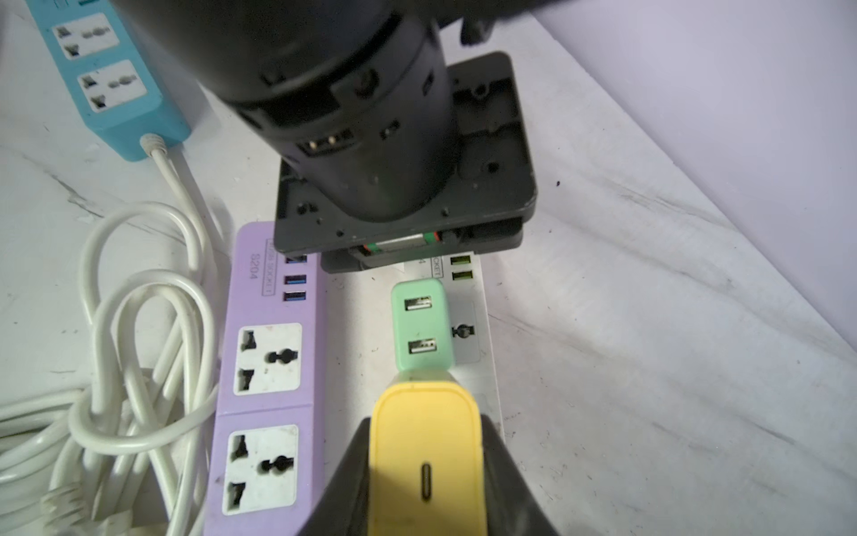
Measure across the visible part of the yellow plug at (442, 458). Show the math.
Actual span ≈ 2.8 cm
Edge pixels: (369, 458), (482, 458)
Apparent span = 482 − 369 = 113 px
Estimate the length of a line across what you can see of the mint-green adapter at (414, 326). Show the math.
Actual span ≈ 2.6 cm
Edge pixels: (393, 329), (450, 322)
Apparent span = √((450 − 393)² + (329 − 322)²) = 57 px
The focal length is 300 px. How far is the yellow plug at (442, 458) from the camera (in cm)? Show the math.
Distance from the camera = focal length × actual span / apparent span = 300 × 2.8 / 113 = 7.4 cm
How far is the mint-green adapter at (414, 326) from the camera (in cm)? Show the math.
Distance from the camera = focal length × actual span / apparent span = 300 × 2.6 / 57 = 13.7 cm
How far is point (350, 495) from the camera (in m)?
0.07
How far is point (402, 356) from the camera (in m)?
0.13
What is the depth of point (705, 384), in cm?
22.5
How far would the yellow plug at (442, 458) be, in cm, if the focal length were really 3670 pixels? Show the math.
Distance from the camera = focal length × actual span / apparent span = 3670 × 2.8 / 113 = 90.9 cm
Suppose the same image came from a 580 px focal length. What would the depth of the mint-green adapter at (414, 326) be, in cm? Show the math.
Distance from the camera = focal length × actual span / apparent span = 580 × 2.6 / 57 = 26.5 cm
